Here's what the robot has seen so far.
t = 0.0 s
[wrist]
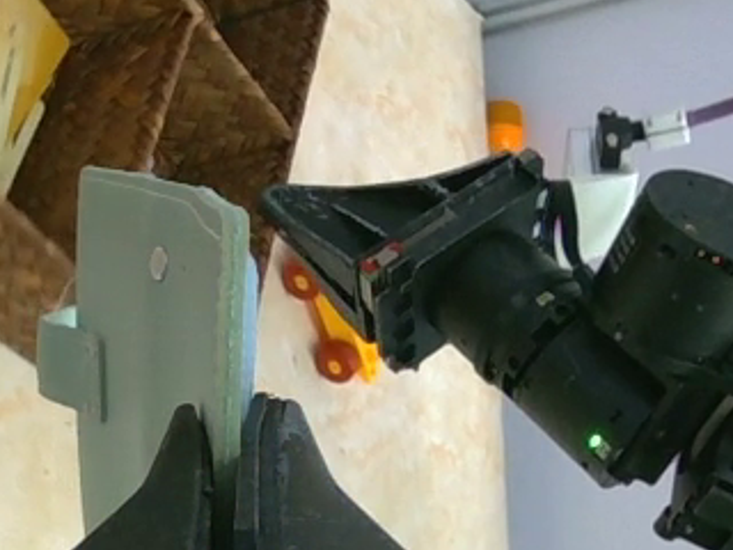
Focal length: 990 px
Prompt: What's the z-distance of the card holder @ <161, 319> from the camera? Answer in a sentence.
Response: I'd estimate 13.2cm.

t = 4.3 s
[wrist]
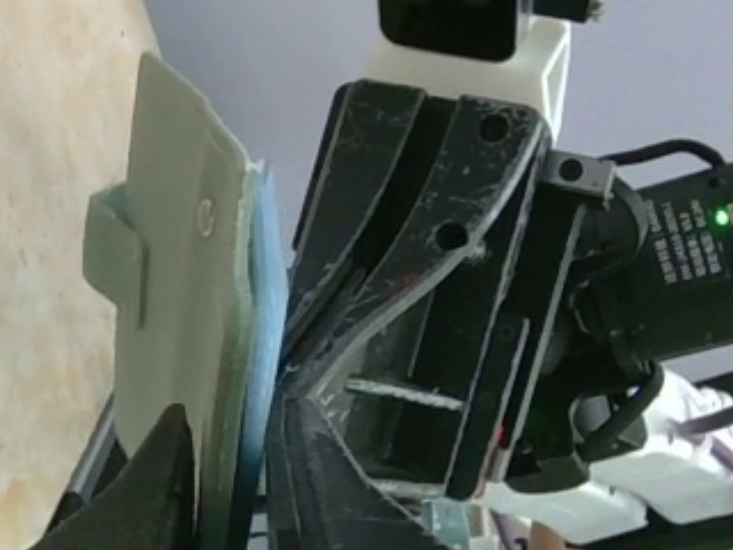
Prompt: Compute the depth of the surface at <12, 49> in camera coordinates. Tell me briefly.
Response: About 41.6cm.

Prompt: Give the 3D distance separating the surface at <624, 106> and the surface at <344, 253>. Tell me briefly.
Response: approx 51.0cm

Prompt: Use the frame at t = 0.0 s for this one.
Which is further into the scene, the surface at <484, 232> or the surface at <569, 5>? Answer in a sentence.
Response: That would be the surface at <569, 5>.

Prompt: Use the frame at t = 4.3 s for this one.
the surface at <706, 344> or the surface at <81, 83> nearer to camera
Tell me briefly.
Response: The surface at <706, 344>, it seems.

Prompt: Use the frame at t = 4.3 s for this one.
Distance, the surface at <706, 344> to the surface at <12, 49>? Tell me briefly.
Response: Approximately 30.0cm.

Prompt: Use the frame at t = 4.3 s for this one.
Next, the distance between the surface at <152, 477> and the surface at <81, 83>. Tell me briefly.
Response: Just about 41.3cm.

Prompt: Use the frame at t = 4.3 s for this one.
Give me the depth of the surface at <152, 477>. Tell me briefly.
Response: Looks like 10.9cm.

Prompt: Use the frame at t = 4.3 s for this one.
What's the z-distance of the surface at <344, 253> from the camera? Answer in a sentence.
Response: I'd estimate 24.1cm.

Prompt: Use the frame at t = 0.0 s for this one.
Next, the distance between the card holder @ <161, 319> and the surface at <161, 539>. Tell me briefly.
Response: roughly 4.7cm

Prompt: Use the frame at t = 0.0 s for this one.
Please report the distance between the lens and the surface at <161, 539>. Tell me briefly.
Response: Roughly 9.0cm from the viewpoint.

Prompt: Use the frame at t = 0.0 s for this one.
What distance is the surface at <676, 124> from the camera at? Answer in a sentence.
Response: The camera is 47.9cm from the surface at <676, 124>.

